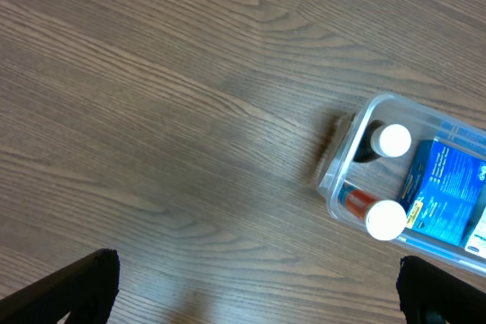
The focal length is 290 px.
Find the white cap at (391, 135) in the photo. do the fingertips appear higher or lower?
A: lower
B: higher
A: lower

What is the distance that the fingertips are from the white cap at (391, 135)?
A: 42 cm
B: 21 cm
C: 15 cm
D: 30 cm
B: 21 cm

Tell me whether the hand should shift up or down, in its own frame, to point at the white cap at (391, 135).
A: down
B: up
A: down

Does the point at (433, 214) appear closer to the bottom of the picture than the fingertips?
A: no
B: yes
A: no

